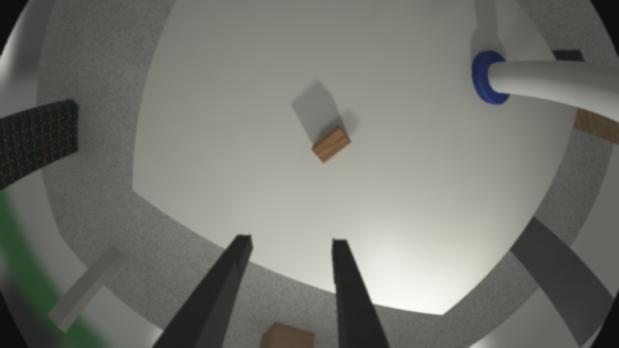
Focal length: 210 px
Seen from the camera, the point at <520, 181> lies at a depth of 273mm.
Straight-line distance, the block located at <331, 144> to the point at <321, 292>: 1445mm.
From the lens, the block located at <331, 144> is about 253mm away.
Looking at the point at <473, 270> and the point at <321, 153>, what sits nearer the lens is the point at <321, 153>.
Looking through the camera, the point at <339, 221> is about 327mm away.
The picture puts the point at <202, 64> at a depth of 250mm.
The point at <321, 292> is at a depth of 1362mm.
The point at <283, 260> is at a depth of 368mm.
